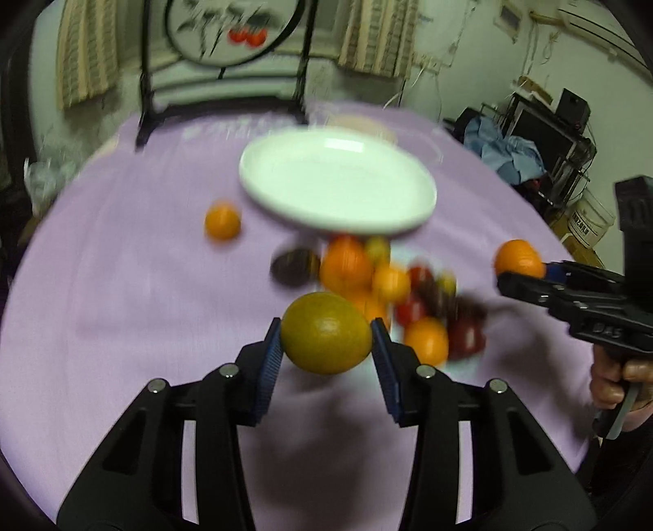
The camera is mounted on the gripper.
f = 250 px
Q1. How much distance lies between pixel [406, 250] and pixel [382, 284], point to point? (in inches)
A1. 3.2 in

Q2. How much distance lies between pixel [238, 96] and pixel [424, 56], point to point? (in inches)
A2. 43.0 in

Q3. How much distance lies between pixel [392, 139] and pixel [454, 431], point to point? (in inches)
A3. 20.7 in

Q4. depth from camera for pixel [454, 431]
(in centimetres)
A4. 4.6 cm

